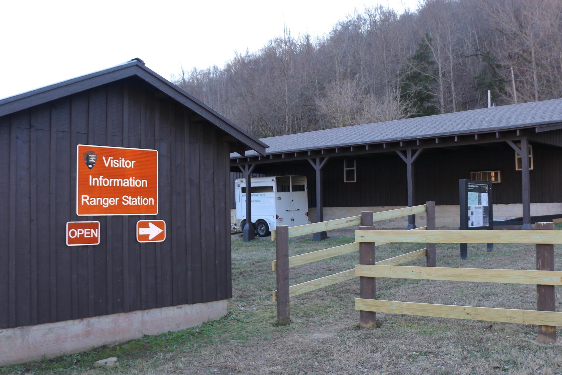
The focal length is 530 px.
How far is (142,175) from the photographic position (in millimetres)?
7190

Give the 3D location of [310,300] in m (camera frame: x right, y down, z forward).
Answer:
(0.48, 1.80, 8.42)

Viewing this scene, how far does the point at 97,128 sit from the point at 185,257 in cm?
212

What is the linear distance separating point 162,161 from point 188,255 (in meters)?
1.39

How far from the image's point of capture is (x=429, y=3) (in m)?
46.2

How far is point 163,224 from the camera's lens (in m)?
7.32

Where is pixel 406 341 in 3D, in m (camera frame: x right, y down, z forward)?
(1.34, 1.64, 5.58)

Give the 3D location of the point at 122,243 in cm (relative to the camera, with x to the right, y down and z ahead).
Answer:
(-205, 73, 696)

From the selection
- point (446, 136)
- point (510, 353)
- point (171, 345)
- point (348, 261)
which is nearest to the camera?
point (510, 353)

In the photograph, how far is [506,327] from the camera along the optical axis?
5.67 m

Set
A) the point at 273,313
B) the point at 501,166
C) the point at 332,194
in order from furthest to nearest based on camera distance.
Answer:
1. the point at 332,194
2. the point at 501,166
3. the point at 273,313

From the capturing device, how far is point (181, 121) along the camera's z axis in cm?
764

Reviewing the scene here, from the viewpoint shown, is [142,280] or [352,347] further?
[142,280]

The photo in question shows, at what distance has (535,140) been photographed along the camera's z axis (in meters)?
14.9

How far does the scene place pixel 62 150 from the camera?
6547mm

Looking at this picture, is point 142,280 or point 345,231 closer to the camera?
point 142,280

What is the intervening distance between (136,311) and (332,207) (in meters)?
16.8

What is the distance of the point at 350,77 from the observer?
4301 centimetres

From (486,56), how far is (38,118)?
4102 centimetres

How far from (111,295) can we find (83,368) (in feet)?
3.46

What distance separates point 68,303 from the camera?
6.51 metres

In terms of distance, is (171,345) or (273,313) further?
(273,313)

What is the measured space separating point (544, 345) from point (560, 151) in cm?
1506
